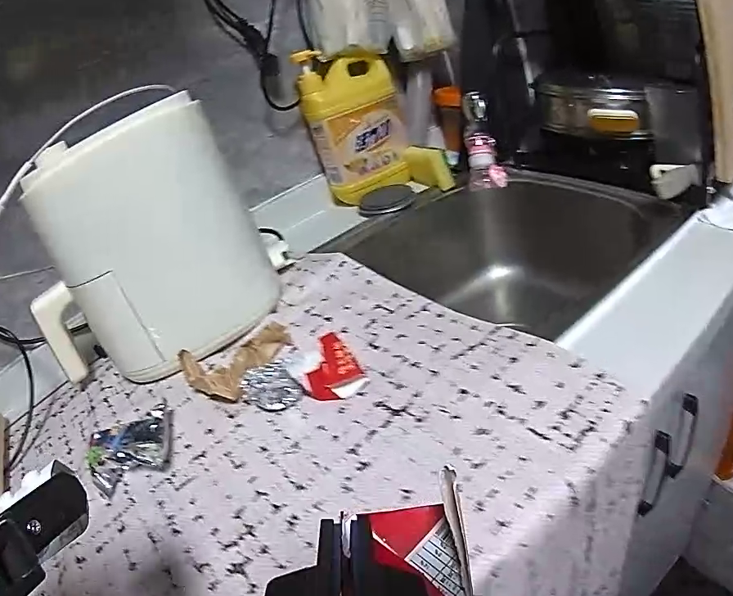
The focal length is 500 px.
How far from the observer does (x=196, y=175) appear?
1.450ft

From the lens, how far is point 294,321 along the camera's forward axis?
0.505 meters

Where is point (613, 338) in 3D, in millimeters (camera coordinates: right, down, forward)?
(195, 24, 363)

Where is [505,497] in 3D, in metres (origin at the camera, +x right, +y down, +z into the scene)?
(0.084, 0.114, 0.272)

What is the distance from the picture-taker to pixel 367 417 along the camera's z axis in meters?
0.367

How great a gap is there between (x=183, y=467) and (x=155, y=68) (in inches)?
20.73

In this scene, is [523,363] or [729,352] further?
[729,352]

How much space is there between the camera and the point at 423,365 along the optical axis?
1.282 ft

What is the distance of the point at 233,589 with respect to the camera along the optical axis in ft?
0.865

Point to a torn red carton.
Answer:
[425,553]

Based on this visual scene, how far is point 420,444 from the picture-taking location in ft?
1.080

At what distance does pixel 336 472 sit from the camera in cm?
32.8

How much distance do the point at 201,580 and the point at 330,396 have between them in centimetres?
17.7

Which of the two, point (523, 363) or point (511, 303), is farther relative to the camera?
point (511, 303)

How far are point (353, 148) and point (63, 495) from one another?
0.644 m

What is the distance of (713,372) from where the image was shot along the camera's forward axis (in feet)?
1.496

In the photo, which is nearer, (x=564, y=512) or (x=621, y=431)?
(x=564, y=512)

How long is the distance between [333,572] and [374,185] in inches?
27.61
